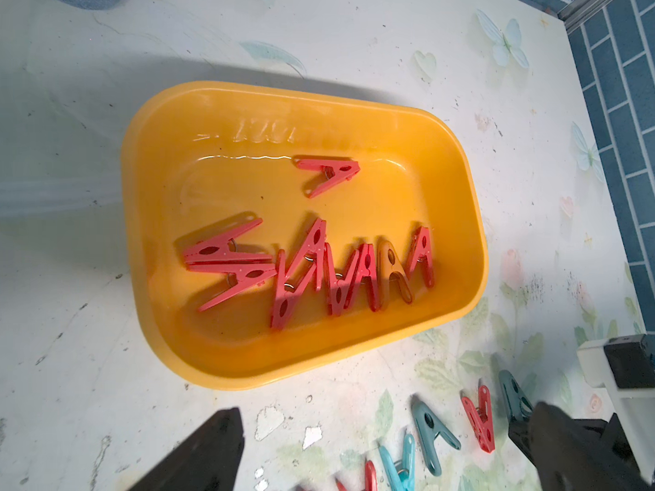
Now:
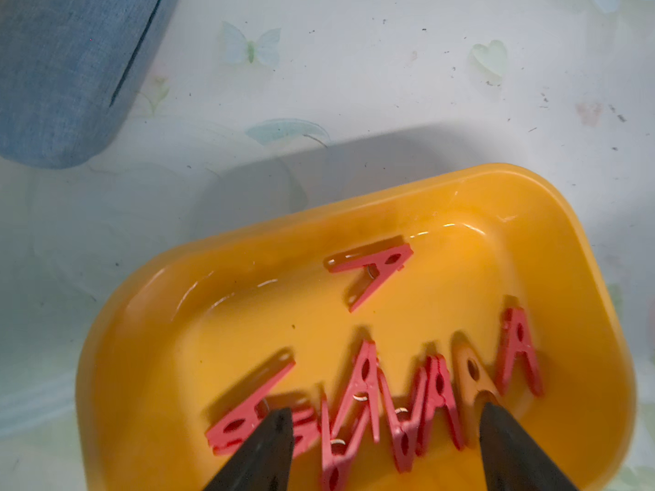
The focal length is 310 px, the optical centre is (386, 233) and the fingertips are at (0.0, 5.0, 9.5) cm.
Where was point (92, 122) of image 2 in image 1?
out of view
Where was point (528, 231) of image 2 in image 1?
[437, 173]
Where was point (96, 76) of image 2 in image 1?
out of view
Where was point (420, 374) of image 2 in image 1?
[354, 253]
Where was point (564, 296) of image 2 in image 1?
[455, 222]
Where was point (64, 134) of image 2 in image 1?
out of view
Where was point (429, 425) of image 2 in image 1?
[356, 288]
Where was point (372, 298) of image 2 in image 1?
[324, 195]
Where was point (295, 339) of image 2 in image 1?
[261, 207]
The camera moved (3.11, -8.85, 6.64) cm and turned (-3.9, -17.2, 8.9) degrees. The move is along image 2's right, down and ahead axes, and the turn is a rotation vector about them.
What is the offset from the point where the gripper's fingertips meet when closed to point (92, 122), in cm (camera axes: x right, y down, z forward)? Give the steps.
Same point in image 1: out of view, so can't triangulate
Depth ~ 16.9 cm
Right of the camera ~ -16.1 cm
Down from the camera ~ -5.8 cm
Offset = (right, down, depth) - fingertips = (-16.1, -5.8, 16.9) - (0.0, 5.0, 9.5) = (-16.1, -10.8, 7.4) cm
If I closed now, would that point be between the fingertips? no
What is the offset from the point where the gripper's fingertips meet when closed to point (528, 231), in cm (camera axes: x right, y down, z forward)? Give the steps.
Same point in image 1: (437, 173)
Lens distortion: small
With the camera's turn undone = (437, 173) rotated by (3.9, 17.2, -8.9) degrees = (529, 128)
Shift in y = 128 - 231 = -103 px
Pixels from centre = 128 - 233 = -105 px
Depth = (focal length * move down - pixels from centre * move ahead) / shift = (310 * (-8.85) - (-105) * 6.64) / (-103) = (-2743.5 - (-697.2)) / (-103) = -2046.3 / (-103) = 19.9 cm
Right of the camera = (x - centre x) * depth / focal length = (528 - 386) * 19.9 / 310 = 9.1 cm
Down from the camera = (y - centre y) * depth / focal length = (231 - 233) * 19.9 / 310 = -0.1 cm
Offset = (right, down, depth) - fingertips = (9.1, -0.1, 19.9) - (0.0, 5.0, 9.5) = (9.1, -5.1, 10.4) cm
If I closed now, would that point be between the fingertips? no
